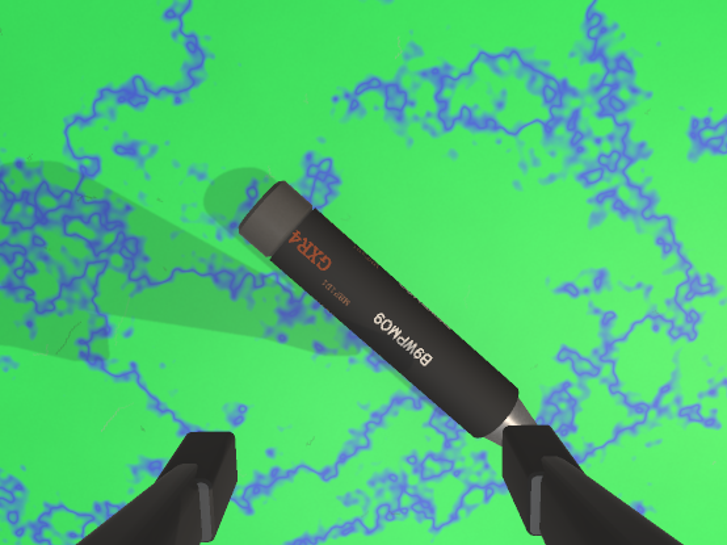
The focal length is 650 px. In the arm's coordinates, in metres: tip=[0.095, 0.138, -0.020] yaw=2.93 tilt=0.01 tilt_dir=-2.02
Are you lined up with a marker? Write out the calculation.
Marker: at (382, 313)
Going straight down, the gripper lands at: (367, 378)
Error right in the picture: about 0.005 m
Error up in the picture: about 0.021 m
Picture right, in the arm's axes = (cos(yaw), sin(yaw)) = (cos(2.93), sin(2.93)) = (-0.978, 0.210)
Picture up, in the arm's axes = (-sin(yaw), cos(yaw)) = (-0.210, -0.978)
Move = error right * picture right + error up * picture up = 0.005 * (-0.978, 0.210) + 0.021 * (-0.210, -0.978) = (-0.009, -0.019) m
Goal = tip + move = (0.095, 0.138) + (-0.009, -0.019) = (0.086, 0.119) m
Distance to move = sqrt((-0.009)^2 + (-0.019)^2) = 0.021 m
Lined up (within 0.02 m)? 0.021 >= 0.02, so no
